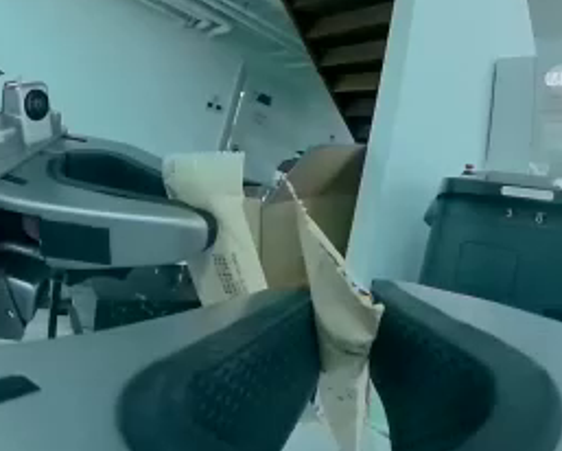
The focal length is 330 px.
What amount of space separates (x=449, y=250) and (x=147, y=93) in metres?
3.004

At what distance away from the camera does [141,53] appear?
278.0 cm

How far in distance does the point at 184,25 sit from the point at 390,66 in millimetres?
2734

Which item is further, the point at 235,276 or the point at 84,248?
the point at 235,276

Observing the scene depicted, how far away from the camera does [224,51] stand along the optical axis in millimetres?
3227

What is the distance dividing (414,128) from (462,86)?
19.57 inches

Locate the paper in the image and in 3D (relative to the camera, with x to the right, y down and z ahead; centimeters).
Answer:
[337,318], at (1.8, 3.0, 10.9)

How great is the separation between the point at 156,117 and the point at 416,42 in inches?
106.88

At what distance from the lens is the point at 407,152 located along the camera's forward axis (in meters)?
1.051

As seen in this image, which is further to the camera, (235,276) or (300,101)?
(300,101)

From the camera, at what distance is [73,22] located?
2.368m

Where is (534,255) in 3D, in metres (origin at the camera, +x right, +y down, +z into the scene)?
(0.630, 0.115, 0.712)

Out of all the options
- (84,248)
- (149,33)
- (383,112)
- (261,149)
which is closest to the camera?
(84,248)

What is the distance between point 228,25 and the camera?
279.8 cm

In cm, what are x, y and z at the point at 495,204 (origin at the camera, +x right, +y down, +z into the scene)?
(56.7, -2.7, 77.7)

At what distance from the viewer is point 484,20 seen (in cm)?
131.6

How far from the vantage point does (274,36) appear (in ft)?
9.706

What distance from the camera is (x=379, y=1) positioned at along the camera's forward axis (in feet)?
5.756
